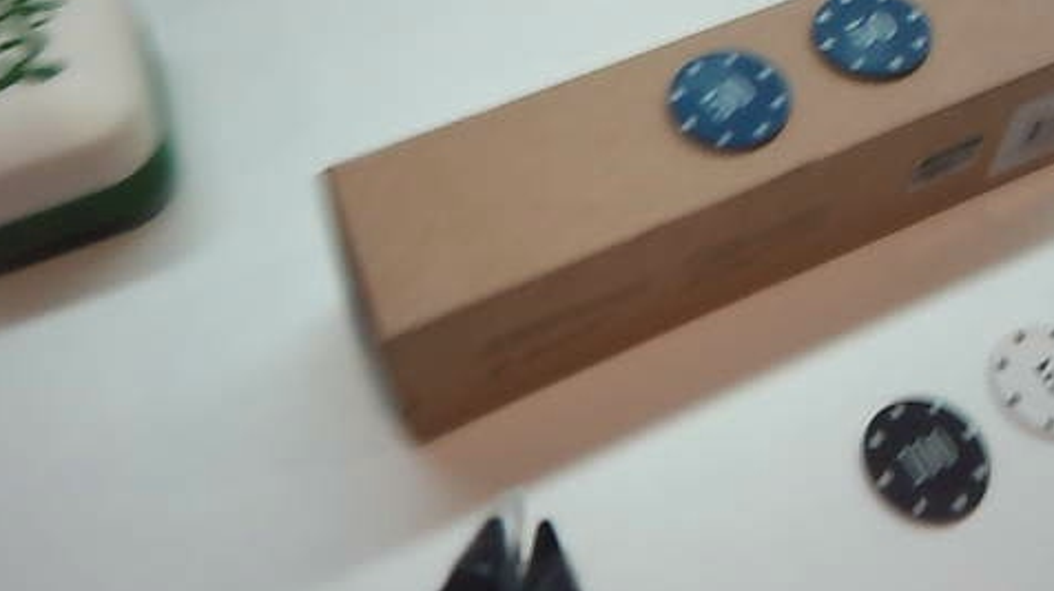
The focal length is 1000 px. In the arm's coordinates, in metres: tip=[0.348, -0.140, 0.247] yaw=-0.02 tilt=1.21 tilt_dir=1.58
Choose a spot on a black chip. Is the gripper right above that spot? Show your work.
Black chip: pixel (926, 459)
Spot straight below the gripper: below the image
Gap right in the image ≈ 0.094 m
Gap up in the image ≈ 0.104 m
Image right, in the arm's axes = (cos(yaw), sin(yaw)) = (cos(-0.02), sin(-0.02)) = (1.000, -0.020)
Image up, in the arm's axes = (-sin(yaw), cos(yaw)) = (0.020, 1.000)
Move = gap right · image right + gap up · image up = 0.094 · (1.000, -0.020) + 0.104 · (0.020, 1.000) = (0.096, 0.102) m
Target = tip + move = (0.348, -0.140) + (0.096, 0.102) = (0.444, -0.038) m
Distance to move = √(0.096² + 0.102²) = 0.140 m
Lined up (within 0.02 m)? 0.140 ≥ 0.02, so no
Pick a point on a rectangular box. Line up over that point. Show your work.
Rectangular box: pixel (771, 169)
Spot straight below the gripper: below the image
Gap right in the image ≈ 0.047 m
Gap up in the image ≈ 0.164 m
Image right, in the arm's axes = (cos(yaw), sin(yaw)) = (cos(-0.02), sin(-0.02)) = (1.000, -0.020)
Image up, in the arm's axes = (-sin(yaw), cos(yaw)) = (0.020, 1.000)
Move = gap right · image right + gap up · image up = 0.047 · (1.000, -0.020) + 0.164 · (0.020, 1.000) = (0.050, 0.163) m
Target = tip + move = (0.348, -0.140) + (0.050, 0.163) = (0.398, 0.023) m
Distance to move = √(0.050² + 0.163²) = 0.170 m
Lined up to begin with (within 0.02 m)? 0.170 ≥ 0.02, so no
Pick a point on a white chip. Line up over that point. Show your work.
White chip: pixel (1052, 381)
Spot straight below the gripper: below the image
Gap right in the image ≈ 0.139 m
Gap up in the image ≈ 0.130 m
Image right, in the arm's axes = (cos(yaw), sin(yaw)) = (cos(-0.02), sin(-0.02)) = (1.000, -0.020)
Image up, in the arm's axes = (-sin(yaw), cos(yaw)) = (0.020, 1.000)
Move = gap right · image right + gap up · image up = 0.139 · (1.000, -0.020) + 0.130 · (0.020, 1.000) = (0.142, 0.127) m
Target = tip + move = (0.348, -0.140) + (0.142, 0.127) = (0.490, -0.013) m
Distance to move = √(0.142² + 0.127²) = 0.191 m
Lined up to begin with (within 0.02 m)? 0.191 ≥ 0.02, so no
